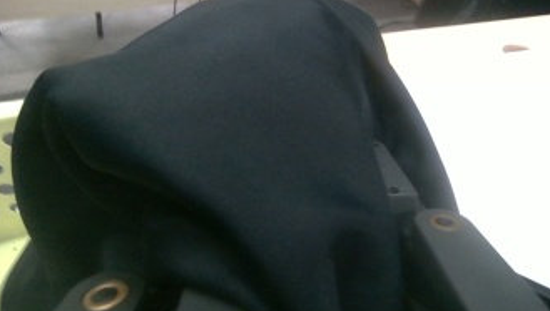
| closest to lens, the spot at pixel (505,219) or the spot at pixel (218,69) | The spot at pixel (218,69) |
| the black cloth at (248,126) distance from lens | 2.8 inches |
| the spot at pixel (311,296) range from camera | 2.4 inches |
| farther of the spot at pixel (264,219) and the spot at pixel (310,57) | The spot at pixel (310,57) |
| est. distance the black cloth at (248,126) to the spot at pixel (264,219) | 0.8 inches |
